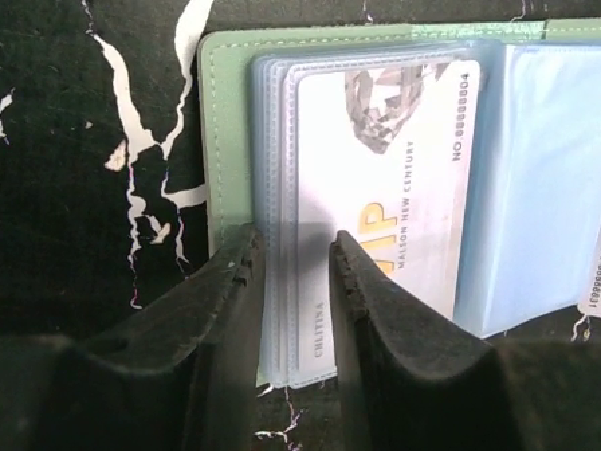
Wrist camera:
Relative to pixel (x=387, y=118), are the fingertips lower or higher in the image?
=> Lower
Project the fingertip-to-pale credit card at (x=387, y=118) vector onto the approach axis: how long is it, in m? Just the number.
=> 0.022
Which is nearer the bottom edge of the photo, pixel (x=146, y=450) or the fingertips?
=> Pixel (x=146, y=450)
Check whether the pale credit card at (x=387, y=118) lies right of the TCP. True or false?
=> True
